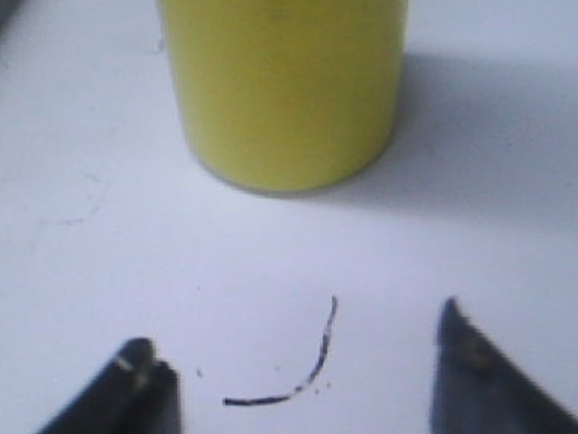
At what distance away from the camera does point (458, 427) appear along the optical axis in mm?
101

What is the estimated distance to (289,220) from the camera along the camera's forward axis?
0.194m

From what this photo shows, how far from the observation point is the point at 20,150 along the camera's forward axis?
0.212 metres

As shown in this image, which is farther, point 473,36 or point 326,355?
point 473,36

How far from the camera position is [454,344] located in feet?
0.343

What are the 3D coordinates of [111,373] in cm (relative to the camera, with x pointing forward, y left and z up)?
(9.9, 2.4, -2.1)

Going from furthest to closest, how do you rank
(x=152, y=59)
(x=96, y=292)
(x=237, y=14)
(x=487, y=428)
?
(x=152, y=59) → (x=96, y=292) → (x=237, y=14) → (x=487, y=428)

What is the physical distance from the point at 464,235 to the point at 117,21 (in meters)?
0.138

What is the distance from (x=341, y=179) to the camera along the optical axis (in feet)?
0.651

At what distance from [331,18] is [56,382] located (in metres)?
0.101

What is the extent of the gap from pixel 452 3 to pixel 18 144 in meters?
0.148

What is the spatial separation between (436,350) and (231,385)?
4.7cm

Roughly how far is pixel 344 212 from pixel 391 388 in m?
0.050

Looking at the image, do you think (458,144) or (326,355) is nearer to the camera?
(326,355)

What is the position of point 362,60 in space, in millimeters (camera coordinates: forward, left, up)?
(169, -17, 36)

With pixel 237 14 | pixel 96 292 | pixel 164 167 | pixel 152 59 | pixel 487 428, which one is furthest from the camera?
pixel 152 59

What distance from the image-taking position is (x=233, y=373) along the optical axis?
0.551 ft

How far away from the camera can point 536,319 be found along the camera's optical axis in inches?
6.86

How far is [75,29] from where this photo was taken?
0.246m

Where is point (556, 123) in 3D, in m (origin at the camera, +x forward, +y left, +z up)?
(0.213, -0.077, 0.027)

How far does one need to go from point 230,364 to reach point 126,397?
0.078 meters

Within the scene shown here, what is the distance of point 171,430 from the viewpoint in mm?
112
